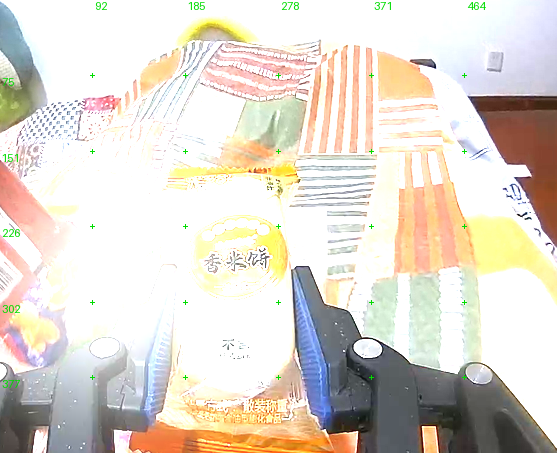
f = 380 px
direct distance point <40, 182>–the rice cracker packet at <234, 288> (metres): 0.572
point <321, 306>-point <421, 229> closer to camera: point <321, 306>
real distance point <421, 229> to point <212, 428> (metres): 0.294
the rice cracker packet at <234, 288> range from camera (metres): 0.106
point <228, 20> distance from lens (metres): 1.327
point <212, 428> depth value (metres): 0.090
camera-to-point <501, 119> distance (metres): 1.524
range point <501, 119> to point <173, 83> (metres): 1.581
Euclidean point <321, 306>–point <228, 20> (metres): 1.496
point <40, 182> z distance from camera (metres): 0.528
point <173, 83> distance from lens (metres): 0.602
